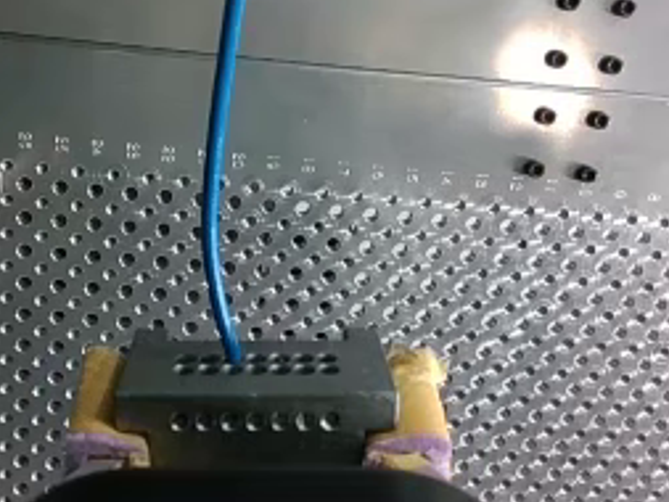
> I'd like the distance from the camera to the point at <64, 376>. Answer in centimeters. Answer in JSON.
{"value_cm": 47.6}
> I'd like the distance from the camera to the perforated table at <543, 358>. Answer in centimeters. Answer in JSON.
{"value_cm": 51.0}
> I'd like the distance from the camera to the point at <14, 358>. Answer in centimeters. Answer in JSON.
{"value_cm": 46.8}
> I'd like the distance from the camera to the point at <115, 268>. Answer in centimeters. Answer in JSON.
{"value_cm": 46.0}
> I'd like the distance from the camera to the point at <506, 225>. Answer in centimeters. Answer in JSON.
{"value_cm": 48.3}
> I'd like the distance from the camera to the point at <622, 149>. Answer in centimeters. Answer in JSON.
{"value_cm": 47.4}
